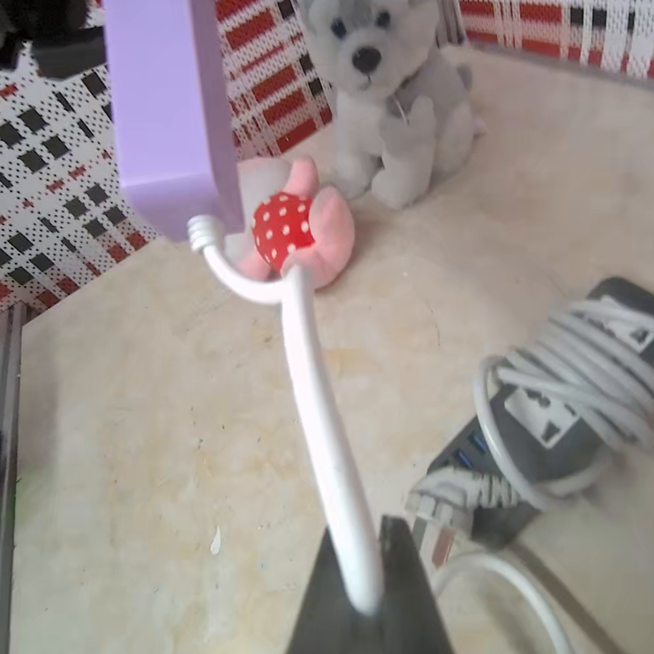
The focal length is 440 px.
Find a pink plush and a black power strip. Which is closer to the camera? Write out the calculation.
Pink plush: pixel (325, 236), depth ≈ 39.9 cm
Black power strip: pixel (549, 455), depth ≈ 22.9 cm
Comparison: 22.9 < 39.9
Closer to the camera: black power strip
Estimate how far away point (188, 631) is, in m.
0.277
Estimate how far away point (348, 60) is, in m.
0.351
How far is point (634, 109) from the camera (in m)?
0.441
